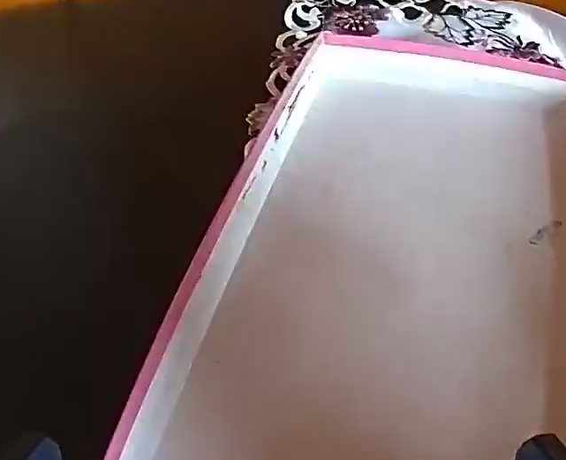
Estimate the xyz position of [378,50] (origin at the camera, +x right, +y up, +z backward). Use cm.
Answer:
(5.8, 11.1, -31.9)

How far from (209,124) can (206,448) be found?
0.20 metres

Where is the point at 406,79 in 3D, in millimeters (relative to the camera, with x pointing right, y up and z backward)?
(76, 94, -322)

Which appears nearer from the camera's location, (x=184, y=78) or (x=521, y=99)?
(x=521, y=99)

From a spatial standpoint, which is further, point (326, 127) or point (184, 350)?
point (326, 127)

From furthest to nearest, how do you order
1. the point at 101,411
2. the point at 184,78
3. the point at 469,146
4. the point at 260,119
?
1. the point at 184,78
2. the point at 260,119
3. the point at 469,146
4. the point at 101,411

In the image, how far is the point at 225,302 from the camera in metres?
0.23

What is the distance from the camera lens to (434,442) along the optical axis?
0.18 meters

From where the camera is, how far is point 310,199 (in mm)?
269

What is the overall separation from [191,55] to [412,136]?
0.613ft

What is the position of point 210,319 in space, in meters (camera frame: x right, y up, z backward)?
(-0.031, -0.038, -0.229)

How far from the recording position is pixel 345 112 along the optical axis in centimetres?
31.1

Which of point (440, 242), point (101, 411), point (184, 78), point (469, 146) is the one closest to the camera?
point (101, 411)

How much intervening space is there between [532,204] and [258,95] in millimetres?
179

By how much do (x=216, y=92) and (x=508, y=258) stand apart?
212 millimetres

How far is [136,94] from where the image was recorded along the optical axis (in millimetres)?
362

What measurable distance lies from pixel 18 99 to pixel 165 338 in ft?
0.96

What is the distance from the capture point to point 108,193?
0.30 metres

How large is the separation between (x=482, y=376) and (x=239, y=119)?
0.21 metres

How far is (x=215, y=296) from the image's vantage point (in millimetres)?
234

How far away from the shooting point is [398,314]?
0.22 meters

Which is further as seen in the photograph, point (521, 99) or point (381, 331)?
point (521, 99)

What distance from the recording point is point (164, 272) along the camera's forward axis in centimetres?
25.4
